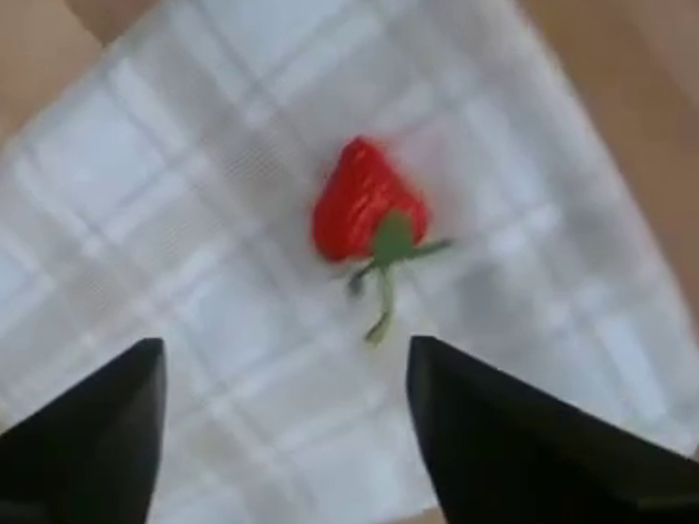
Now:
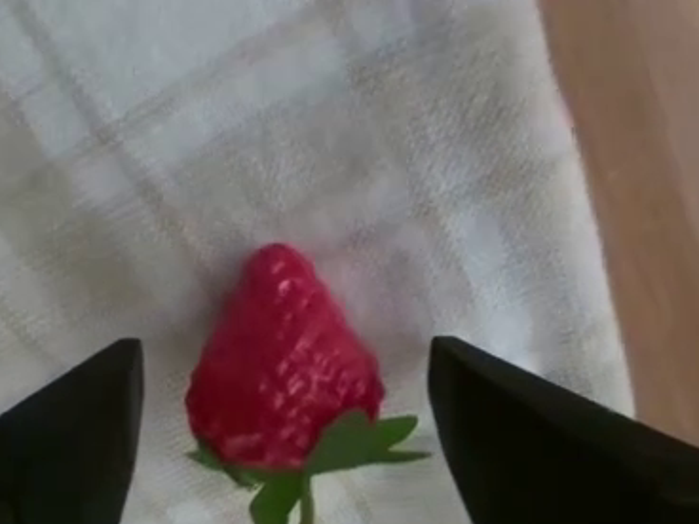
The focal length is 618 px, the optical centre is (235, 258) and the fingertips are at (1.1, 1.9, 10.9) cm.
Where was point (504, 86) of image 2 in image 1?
[480, 21]
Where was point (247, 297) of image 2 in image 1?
[342, 169]
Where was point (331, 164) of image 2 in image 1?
[385, 84]
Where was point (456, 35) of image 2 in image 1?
out of view
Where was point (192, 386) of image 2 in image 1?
[312, 229]
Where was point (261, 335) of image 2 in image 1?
[347, 189]
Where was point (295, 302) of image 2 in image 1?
[364, 166]
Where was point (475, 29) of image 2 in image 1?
out of view
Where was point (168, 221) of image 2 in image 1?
[295, 131]
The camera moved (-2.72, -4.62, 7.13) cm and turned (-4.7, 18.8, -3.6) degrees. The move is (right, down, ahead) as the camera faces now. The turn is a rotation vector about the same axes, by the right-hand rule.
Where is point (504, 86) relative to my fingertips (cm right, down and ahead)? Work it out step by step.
Same point in image 1: (480, 21)
Lens distortion: small
Without the rotation = (480, 21) rotated by (4.7, -18.8, 3.6) degrees = (285, -10)
Disparity in x = 285 - 504 = -219 px
Pixels from centre = 285 - 235 = 50 px
Depth = (focal length * move right - pixels from centre * move ahead) / disparity = (618 * (-2.72) - 50 * 7.13) / (-219) = (-1680.96 - 356.5) / (-219) = -2037.46 / (-219) = 9.3 cm
Right of the camera = (x - centre x) * depth / focal length = (504 - 235) * 9.3 / 618 = 4.0 cm
Down from the camera = (y - centre y) * depth / focal length = (86 - 258) * 9.3 / 618 = -2.6 cm
Offset = (right, down, depth) - fingertips = (4.0, -2.6, 9.3) - (1.1, 1.9, 10.9) = (2.9, -4.5, -1.6) cm
If I closed now, would that point be between the fingertips? no
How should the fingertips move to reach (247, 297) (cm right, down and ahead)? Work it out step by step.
Same point in image 1: (342, 169)
Lens distortion: small
Without the rotation = (342, 169) rotated by (4.7, -18.8, 3.6) degrees = (145, 117)
Disparity in y = 117 - 297 = -180 px
Pixels from centre = 117 - 258 = -141 px
Depth = (focal length * move down - pixels from centre * move ahead) / disparity = (618 * (-4.62) - (-141) * 7.13) / (-180) = (-2855.16 - (-1005.33)) / (-180) = -1849.83 / (-180) = 10.3 cm
Right of the camera = (x - centre x) * depth / focal length = (247 - 235) * 10.3 / 618 = 0.2 cm
Down from the camera = (y - centre y) * depth / focal length = (297 - 258) * 10.3 / 618 = 0.7 cm
Offset = (right, down, depth) - fingertips = (0.2, 0.7, 10.3) - (1.1, 1.9, 10.9) = (-0.9, -1.2, -0.6) cm
If I closed now, would that point be between the fingertips? maybe
